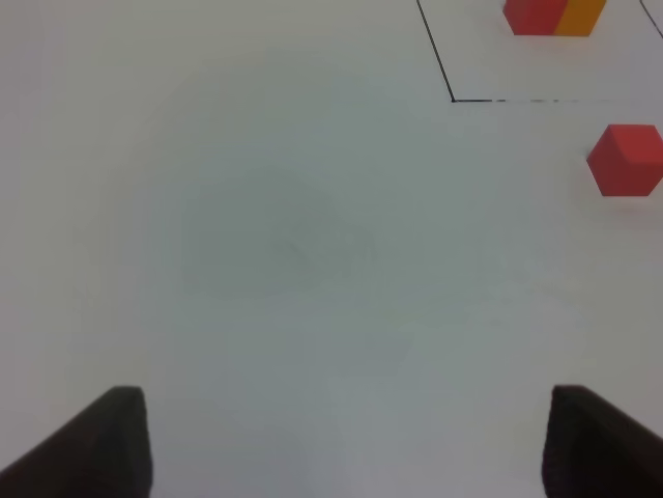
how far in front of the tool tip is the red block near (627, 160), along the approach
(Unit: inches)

Approx. 13.7 in

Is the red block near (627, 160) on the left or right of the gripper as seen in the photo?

Right

